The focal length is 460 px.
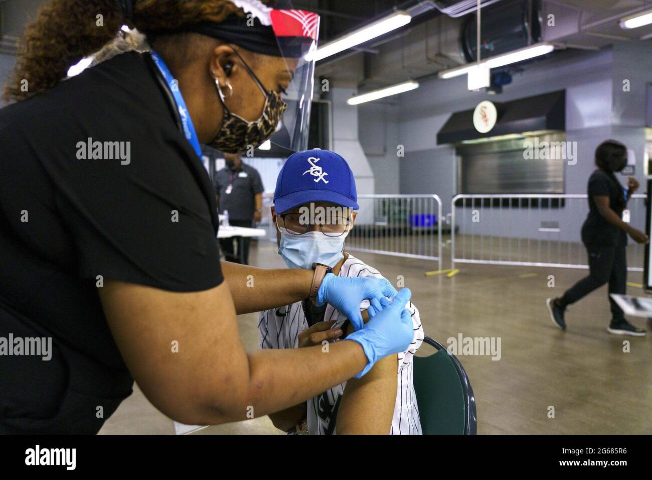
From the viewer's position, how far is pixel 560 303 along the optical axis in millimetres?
4352

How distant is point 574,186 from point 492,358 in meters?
8.73

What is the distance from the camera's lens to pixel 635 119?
32.4 feet

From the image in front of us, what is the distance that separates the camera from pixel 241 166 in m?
6.38

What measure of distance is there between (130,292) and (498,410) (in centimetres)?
273

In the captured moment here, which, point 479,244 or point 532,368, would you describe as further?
point 479,244

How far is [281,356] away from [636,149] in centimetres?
1159

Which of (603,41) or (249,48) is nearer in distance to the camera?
(249,48)

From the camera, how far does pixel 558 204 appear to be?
35.4ft

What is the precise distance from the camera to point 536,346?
153 inches

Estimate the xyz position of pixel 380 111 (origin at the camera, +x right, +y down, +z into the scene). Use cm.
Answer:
(192, -448, 1608)

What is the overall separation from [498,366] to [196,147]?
331 centimetres

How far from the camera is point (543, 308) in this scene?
510cm

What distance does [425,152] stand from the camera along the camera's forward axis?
49.8 feet

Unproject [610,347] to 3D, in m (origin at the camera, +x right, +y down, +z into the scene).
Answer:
(2.38, 0.89, 3.83)

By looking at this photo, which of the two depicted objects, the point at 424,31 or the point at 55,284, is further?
the point at 424,31

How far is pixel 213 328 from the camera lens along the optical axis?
65 cm

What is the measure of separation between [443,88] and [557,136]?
416 centimetres

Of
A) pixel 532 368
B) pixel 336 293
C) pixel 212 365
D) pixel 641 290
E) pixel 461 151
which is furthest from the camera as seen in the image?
pixel 461 151

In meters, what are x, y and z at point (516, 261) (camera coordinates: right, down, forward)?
(3.37, 0.39, 8.12)

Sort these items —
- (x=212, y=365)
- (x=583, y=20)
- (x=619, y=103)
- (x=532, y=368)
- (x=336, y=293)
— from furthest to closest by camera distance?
(x=619, y=103), (x=583, y=20), (x=532, y=368), (x=336, y=293), (x=212, y=365)

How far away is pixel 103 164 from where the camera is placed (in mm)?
614

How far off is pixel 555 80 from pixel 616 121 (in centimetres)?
191
